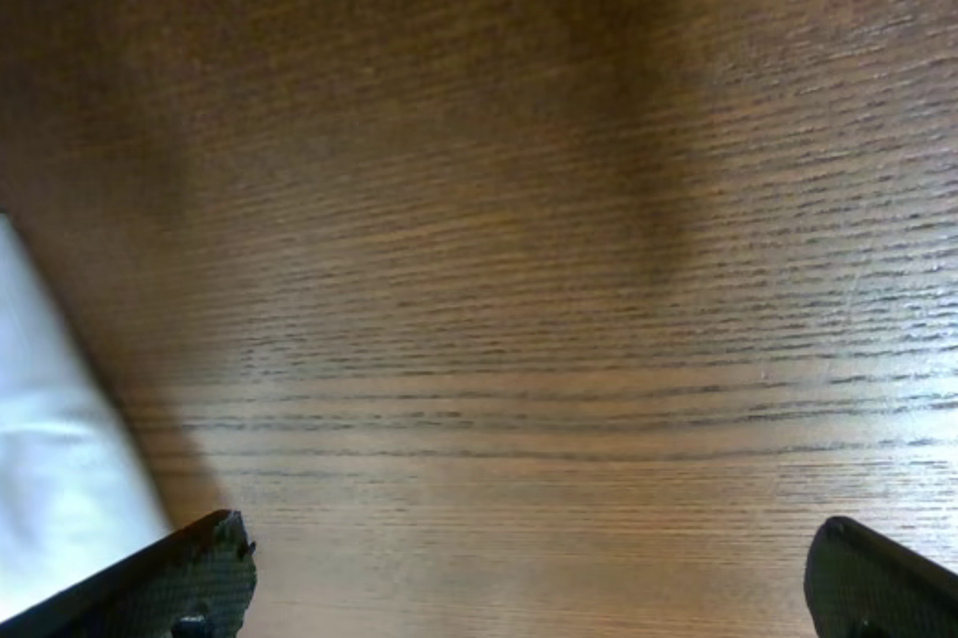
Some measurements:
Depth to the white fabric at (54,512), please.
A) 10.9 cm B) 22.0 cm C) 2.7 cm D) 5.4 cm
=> B) 22.0 cm
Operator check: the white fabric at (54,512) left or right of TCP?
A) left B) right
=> A) left
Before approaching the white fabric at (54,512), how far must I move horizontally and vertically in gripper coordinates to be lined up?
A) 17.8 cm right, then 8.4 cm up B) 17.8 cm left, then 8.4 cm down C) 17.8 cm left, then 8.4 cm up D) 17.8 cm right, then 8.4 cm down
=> B) 17.8 cm left, then 8.4 cm down
